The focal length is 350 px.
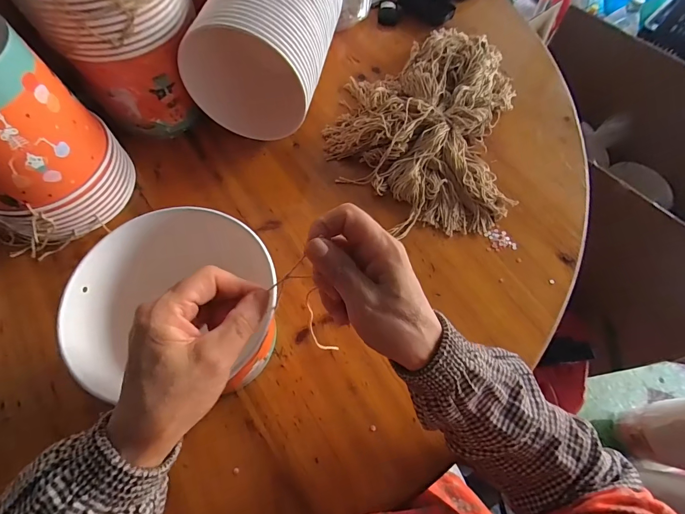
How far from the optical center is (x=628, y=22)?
1.390 metres

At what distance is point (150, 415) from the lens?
18.9cm

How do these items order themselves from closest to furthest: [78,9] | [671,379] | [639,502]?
[639,502]
[78,9]
[671,379]

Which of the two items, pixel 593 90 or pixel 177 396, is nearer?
pixel 177 396

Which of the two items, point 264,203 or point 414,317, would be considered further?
point 264,203

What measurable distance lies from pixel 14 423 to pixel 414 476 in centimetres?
40.2

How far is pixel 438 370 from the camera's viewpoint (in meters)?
0.229

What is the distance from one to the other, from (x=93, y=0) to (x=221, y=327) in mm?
359

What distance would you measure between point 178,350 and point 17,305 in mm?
344

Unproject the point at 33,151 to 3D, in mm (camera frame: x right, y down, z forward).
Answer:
(-303, -104, 347)

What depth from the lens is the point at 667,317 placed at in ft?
2.503

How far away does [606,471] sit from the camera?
0.284 metres

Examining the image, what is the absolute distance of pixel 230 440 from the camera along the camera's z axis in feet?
1.169

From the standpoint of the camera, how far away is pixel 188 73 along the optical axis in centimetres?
44.8

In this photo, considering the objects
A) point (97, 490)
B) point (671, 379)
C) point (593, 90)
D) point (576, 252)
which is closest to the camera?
point (97, 490)

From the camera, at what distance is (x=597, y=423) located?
42.10 inches

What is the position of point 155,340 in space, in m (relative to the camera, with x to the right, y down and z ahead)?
(-0.105, 0.047, 0.198)

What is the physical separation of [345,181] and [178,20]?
0.277 m

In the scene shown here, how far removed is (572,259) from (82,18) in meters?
0.612

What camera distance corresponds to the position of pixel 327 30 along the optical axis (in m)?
0.494

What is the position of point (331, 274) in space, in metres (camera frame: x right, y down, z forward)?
(-0.007, 0.011, 0.229)

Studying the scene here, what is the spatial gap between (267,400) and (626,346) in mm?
973

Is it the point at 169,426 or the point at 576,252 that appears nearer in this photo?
the point at 169,426
